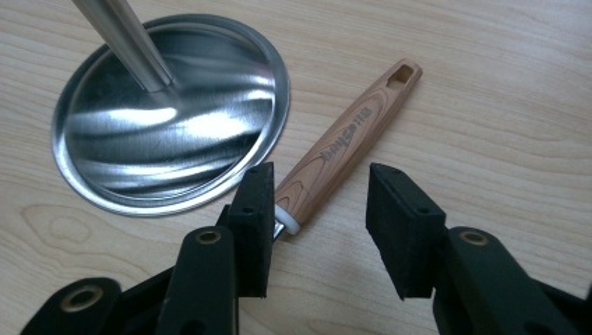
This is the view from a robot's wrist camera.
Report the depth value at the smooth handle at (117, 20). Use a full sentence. In this image, the depth of the smooth handle at (117, 20) is roughly 13.3 cm.
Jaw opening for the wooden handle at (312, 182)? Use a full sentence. The wooden handle at (312, 182) is approximately 2.1 cm in width.
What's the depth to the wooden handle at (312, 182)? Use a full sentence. The z-distance from the camera to the wooden handle at (312, 182) is 14.1 cm.
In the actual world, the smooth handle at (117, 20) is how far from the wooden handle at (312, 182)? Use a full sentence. Between the smooth handle at (117, 20) and the wooden handle at (312, 182), the distance is 11.2 cm.
